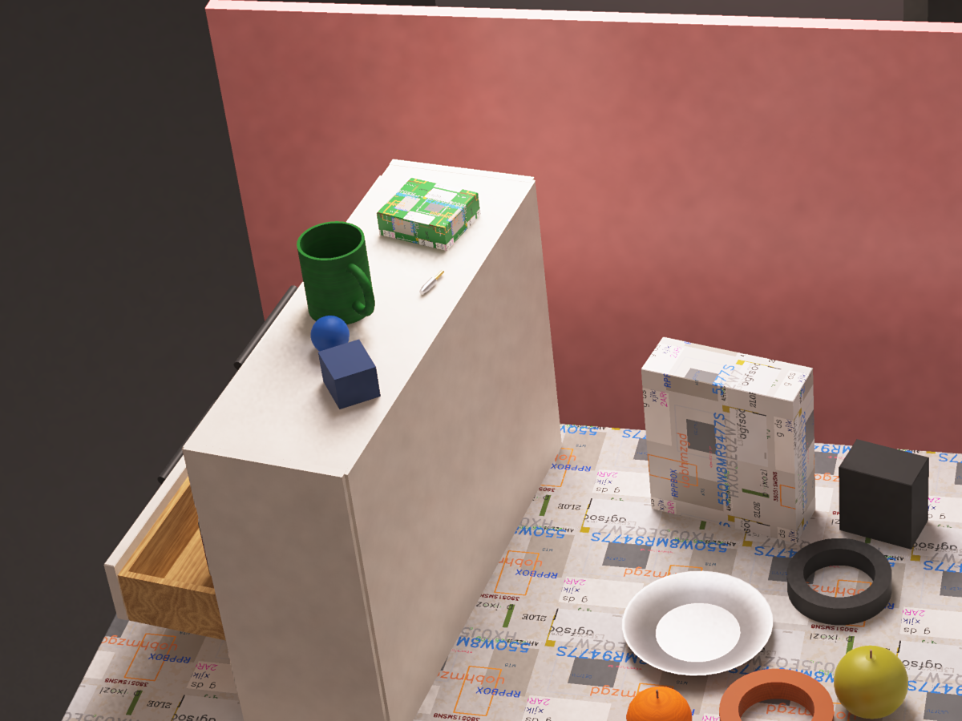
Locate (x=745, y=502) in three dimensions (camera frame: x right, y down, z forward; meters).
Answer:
(0.289, 0.156, 2.625)

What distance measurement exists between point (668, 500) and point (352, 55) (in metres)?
0.640

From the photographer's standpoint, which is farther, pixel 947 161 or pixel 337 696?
pixel 947 161

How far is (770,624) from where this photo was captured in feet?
8.216

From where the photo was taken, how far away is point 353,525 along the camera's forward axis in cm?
225.4

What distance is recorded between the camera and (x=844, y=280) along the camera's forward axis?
283.6cm

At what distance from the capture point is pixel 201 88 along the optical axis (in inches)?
200.15

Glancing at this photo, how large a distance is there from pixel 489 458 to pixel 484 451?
20 millimetres

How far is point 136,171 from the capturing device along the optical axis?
4.843m

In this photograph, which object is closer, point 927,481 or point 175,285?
point 927,481

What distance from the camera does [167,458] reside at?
13.428 ft

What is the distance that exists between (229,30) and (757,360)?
0.753 metres

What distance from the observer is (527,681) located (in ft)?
8.201

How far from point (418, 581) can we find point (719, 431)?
0.384m

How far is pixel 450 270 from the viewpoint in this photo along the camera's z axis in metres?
2.461

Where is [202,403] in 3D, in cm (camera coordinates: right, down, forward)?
(-48.8, 7.5, 420.7)
